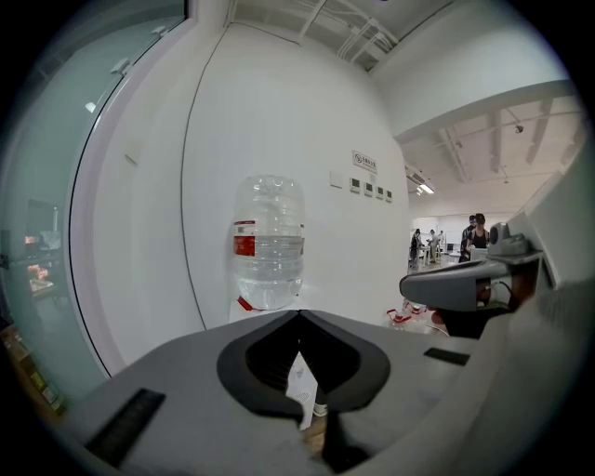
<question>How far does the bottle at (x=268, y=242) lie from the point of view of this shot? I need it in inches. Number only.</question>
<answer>15.7</answer>
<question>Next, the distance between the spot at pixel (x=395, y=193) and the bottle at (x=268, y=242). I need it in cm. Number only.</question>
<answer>124.6</answer>
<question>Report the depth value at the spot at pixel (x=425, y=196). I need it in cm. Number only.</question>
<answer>426.7</answer>
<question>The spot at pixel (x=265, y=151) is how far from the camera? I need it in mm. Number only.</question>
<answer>612</answer>
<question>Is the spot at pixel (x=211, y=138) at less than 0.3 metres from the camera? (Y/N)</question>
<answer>N</answer>
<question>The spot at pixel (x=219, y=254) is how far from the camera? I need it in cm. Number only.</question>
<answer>54.4</answer>
